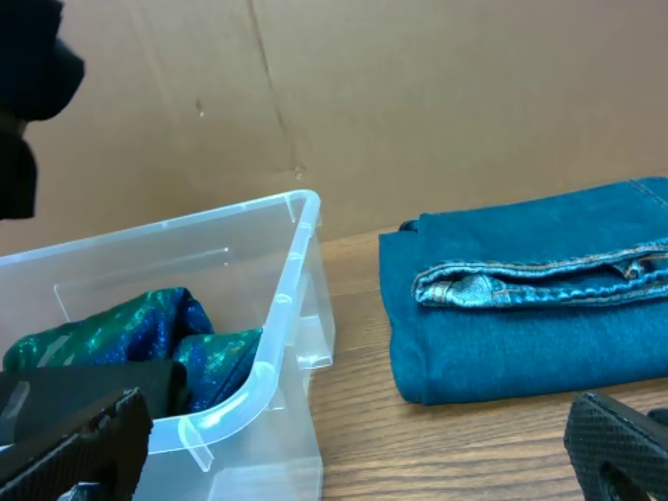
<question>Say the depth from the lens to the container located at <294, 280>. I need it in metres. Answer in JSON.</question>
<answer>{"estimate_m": 0.272}</answer>
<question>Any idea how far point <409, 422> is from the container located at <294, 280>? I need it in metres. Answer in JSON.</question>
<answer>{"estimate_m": 0.143}</answer>
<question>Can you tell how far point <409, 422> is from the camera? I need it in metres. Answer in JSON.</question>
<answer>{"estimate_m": 0.325}</answer>
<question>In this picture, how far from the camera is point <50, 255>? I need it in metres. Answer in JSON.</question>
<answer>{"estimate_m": 0.456}</answer>
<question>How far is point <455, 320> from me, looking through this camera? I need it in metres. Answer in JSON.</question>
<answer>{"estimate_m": 0.339}</answer>
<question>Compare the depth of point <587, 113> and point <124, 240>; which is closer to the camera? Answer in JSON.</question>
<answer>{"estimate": "point <124, 240>"}</answer>
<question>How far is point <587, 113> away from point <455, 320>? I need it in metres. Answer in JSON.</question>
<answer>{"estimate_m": 0.394}</answer>
